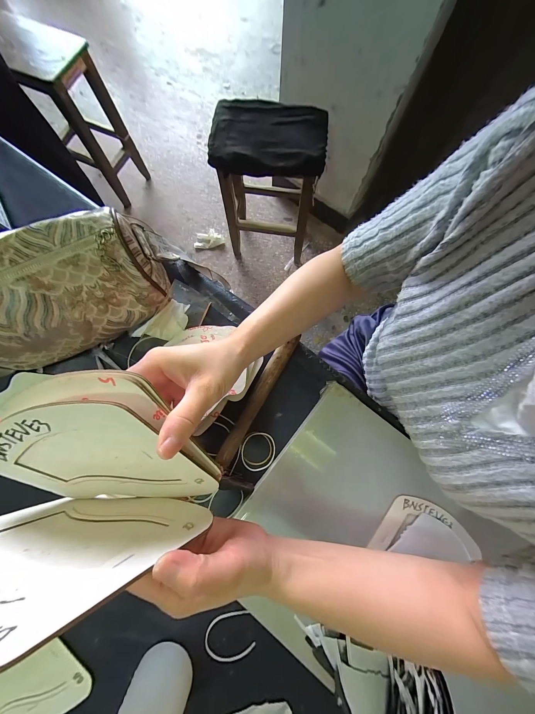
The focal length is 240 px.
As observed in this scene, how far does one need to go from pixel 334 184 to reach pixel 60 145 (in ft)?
3.539

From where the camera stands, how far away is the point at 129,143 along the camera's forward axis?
113.1cm

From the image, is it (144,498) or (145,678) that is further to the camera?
(145,678)

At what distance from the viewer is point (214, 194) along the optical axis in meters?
1.315

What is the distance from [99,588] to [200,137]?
6.279 ft

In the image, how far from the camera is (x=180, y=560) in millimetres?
152

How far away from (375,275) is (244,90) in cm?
227.0

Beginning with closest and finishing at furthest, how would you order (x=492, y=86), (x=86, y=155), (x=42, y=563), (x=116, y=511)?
(x=42, y=563) < (x=116, y=511) < (x=492, y=86) < (x=86, y=155)

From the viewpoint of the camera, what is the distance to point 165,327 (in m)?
0.357

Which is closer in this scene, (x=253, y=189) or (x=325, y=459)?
(x=325, y=459)

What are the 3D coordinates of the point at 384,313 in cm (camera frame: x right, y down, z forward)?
(23.3, -8.7, 47.8)

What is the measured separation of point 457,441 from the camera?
20.0 cm

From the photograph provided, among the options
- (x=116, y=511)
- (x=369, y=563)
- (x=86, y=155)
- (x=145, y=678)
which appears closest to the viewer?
(x=116, y=511)

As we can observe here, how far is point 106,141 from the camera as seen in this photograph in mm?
1175

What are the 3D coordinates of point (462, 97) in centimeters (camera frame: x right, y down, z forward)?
(62.0, -82.4, 76.3)

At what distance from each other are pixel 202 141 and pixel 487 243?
177.2 centimetres

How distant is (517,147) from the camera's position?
138 mm

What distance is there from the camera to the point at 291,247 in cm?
124.0

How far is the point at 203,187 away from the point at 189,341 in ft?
4.478

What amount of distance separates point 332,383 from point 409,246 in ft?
0.631

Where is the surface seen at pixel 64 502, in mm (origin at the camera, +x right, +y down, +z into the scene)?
(-171, 122, 202)

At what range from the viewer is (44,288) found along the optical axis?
25.6 centimetres

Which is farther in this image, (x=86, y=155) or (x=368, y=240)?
(x=86, y=155)
